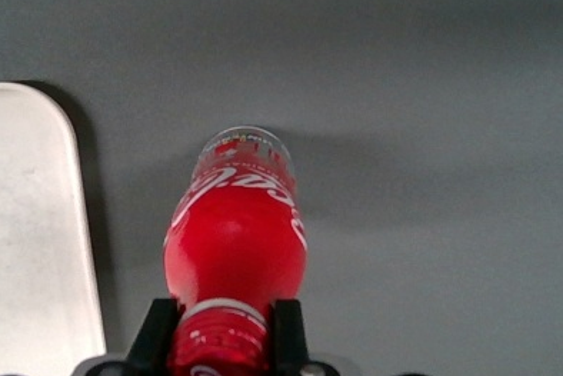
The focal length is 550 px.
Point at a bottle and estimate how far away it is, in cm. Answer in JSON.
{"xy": [235, 235], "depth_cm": 16.4}
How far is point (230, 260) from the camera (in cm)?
15.5
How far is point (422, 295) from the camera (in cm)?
31.9
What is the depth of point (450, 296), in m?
0.32
